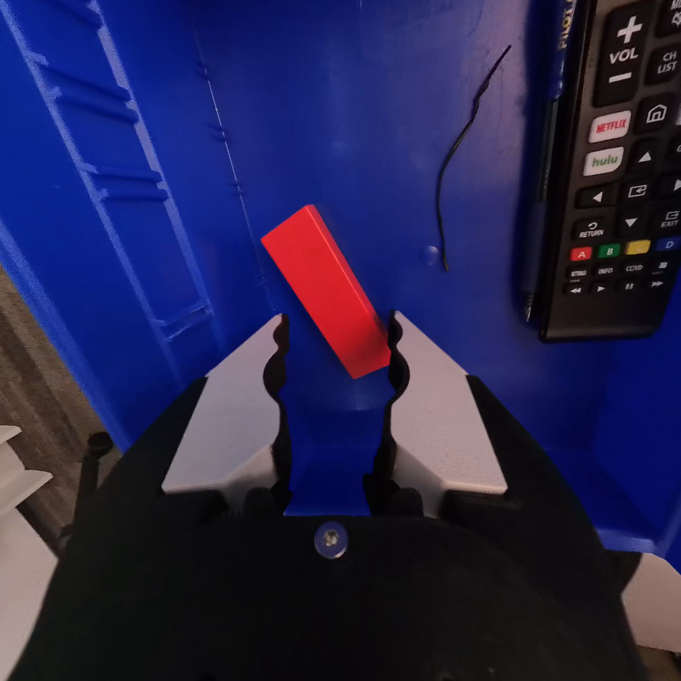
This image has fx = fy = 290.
As for the spot at column 311, row 294 and the spot at column 15, row 413, the farther away is the spot at column 15, row 413.
The distance from the camera to the spot at column 43, row 517 is 1947 millimetres.
Ranking the spot at column 38, row 422 and the spot at column 522, row 436 by depth, the farther comes out as the spot at column 38, row 422.
In camera coordinates, the spot at column 165, row 465 has a depth of 67 millimetres.
The spot at column 12, row 242 lies at roughly 65 millimetres from the camera.
